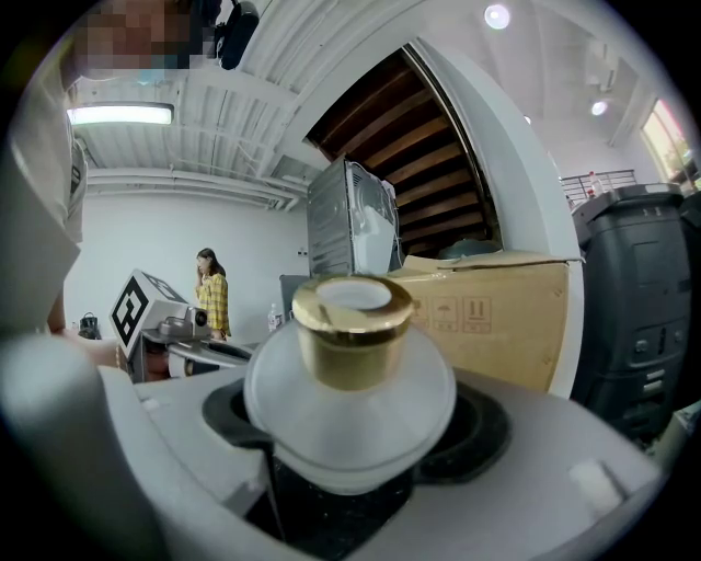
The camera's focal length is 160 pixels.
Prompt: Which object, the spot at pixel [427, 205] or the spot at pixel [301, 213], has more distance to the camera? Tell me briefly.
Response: The spot at pixel [301, 213], I'd say.

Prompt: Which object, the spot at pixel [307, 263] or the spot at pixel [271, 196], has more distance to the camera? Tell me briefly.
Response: The spot at pixel [307, 263], I'd say.

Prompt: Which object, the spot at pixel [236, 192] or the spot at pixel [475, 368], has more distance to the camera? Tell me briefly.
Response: The spot at pixel [236, 192], I'd say.

